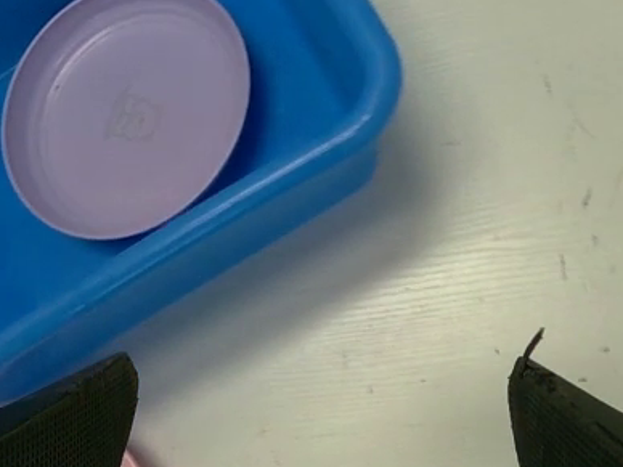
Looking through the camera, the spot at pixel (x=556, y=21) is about 16 inches away.
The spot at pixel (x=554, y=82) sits 16 inches from the camera.
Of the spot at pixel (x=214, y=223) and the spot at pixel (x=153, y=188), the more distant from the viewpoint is the spot at pixel (x=153, y=188).
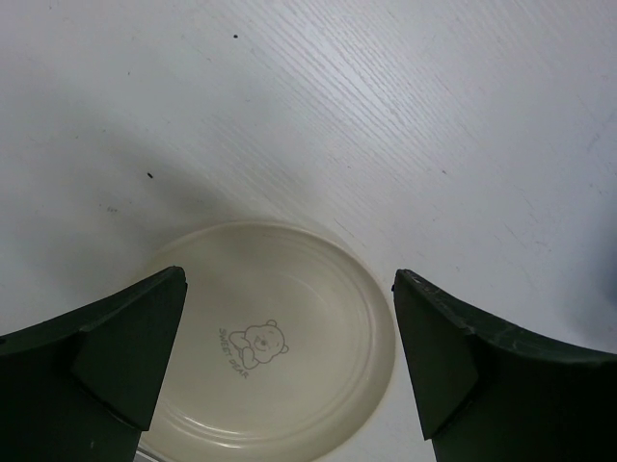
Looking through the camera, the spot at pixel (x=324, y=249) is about 10 inches away.
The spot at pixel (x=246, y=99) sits 9 inches from the camera.
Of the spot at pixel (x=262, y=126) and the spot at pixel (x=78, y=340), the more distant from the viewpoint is the spot at pixel (x=262, y=126).
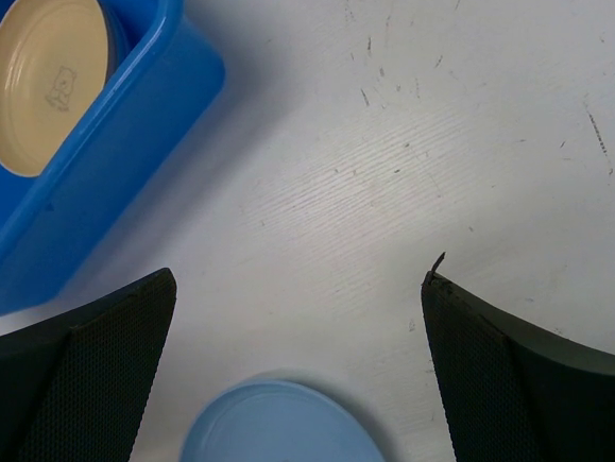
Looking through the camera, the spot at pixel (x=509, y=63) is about 12 inches away.
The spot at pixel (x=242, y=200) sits 15 inches from the camera.
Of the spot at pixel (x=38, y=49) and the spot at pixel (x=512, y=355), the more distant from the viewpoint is the spot at pixel (x=38, y=49).
